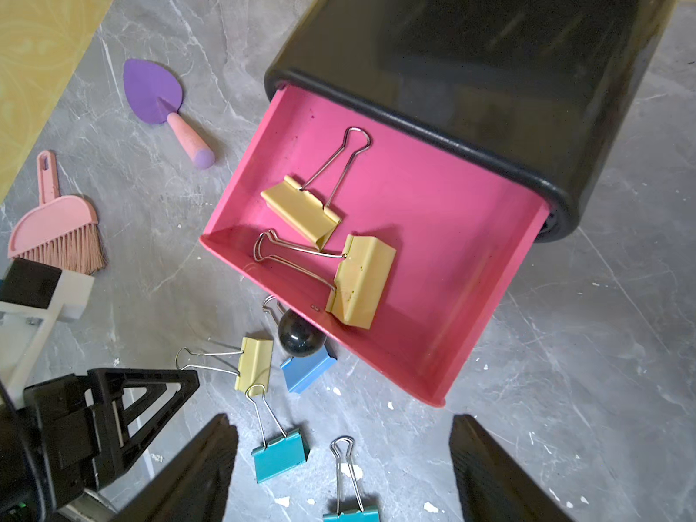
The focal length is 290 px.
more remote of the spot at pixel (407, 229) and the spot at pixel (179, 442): The spot at pixel (179, 442)
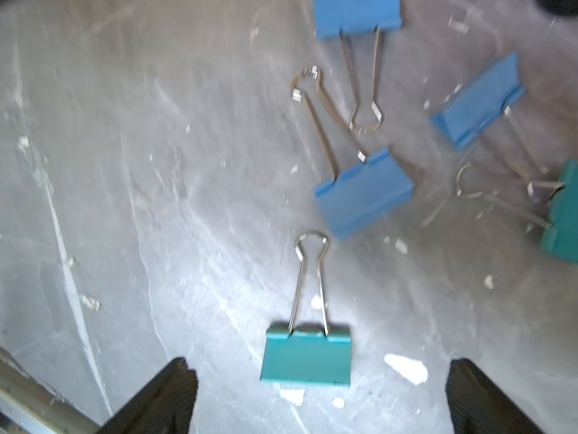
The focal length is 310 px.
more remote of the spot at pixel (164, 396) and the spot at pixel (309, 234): The spot at pixel (309, 234)
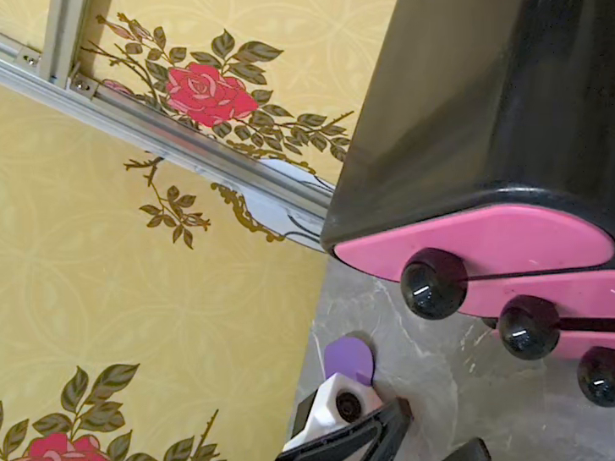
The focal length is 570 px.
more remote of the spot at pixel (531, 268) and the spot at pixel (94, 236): The spot at pixel (94, 236)
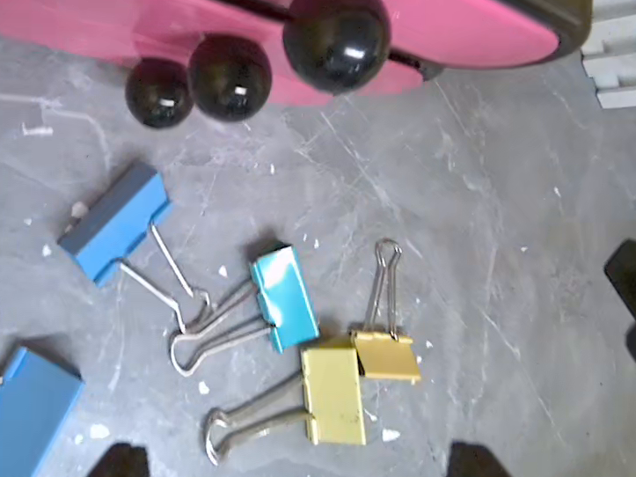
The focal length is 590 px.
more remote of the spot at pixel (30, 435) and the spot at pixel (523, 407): The spot at pixel (523, 407)
